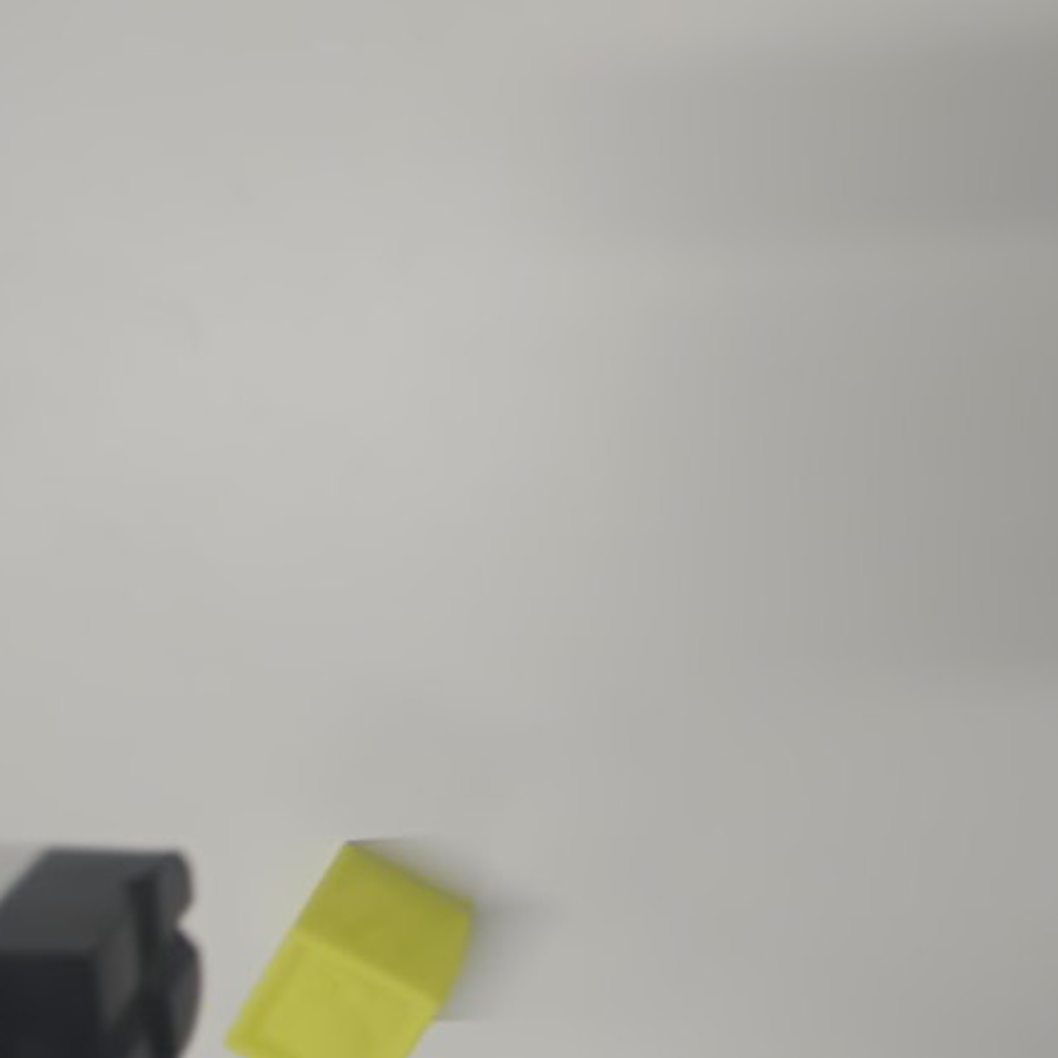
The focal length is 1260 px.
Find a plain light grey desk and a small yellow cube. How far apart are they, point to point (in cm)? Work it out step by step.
Plain light grey desk: at (706, 456), depth ~ 41.7 cm
Small yellow cube: at (353, 984), depth ~ 41.2 cm
Offset in the image plane ~ 20.6 cm
Depth offset = 41.7 - 41.2 = 0.5 cm
Total distance = sqrt(offset in the image plane**2 + depth offset**2) = sqrt(20.6**2 + 0.5**2) = 20.6 cm
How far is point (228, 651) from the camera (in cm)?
44.1
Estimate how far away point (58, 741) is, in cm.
45.3
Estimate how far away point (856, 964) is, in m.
0.47
